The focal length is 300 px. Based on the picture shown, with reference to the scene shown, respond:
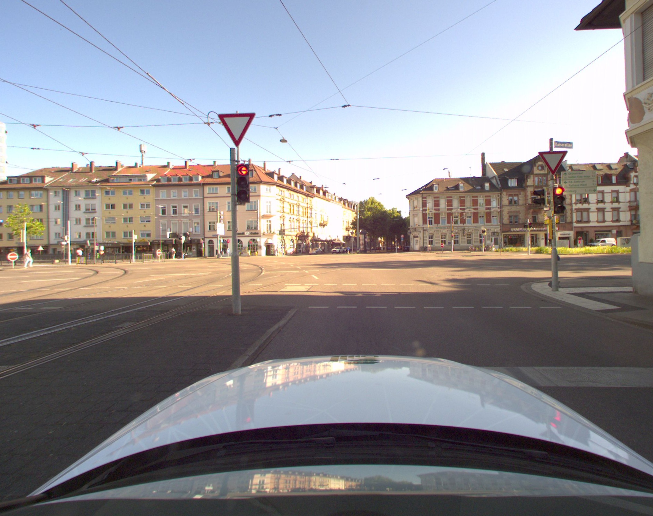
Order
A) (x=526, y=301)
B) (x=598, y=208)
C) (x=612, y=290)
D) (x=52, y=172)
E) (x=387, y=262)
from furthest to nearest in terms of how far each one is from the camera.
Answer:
(x=52, y=172) > (x=598, y=208) > (x=387, y=262) > (x=612, y=290) > (x=526, y=301)

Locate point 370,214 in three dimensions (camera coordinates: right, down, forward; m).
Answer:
(10.35, -10.01, 67.06)

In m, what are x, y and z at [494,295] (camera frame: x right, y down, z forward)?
(4.87, 1.06, 8.23)

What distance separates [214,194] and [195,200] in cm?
410

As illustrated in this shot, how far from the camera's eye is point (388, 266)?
18494 millimetres

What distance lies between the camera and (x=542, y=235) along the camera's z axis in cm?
5299

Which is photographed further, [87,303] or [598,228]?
[598,228]

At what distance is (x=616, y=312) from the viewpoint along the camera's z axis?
582cm

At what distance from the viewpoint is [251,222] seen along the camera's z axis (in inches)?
2471

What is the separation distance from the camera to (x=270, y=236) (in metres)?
59.9

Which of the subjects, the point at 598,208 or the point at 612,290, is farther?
the point at 598,208

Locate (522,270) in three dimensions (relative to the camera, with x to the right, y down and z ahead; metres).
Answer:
(9.93, 0.64, 14.24)

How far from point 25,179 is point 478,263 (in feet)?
279

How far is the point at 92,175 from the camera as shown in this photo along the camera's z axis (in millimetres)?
65343

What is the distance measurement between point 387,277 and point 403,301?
513 centimetres

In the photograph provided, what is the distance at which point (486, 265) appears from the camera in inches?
694

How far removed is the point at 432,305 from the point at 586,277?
8171 mm

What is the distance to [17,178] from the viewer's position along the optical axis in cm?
6434

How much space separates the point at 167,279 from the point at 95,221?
62016 millimetres

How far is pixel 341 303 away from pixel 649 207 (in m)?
7.99

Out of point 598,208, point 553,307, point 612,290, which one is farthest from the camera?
point 598,208

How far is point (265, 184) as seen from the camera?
59.0 m

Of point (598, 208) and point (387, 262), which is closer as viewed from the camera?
point (387, 262)
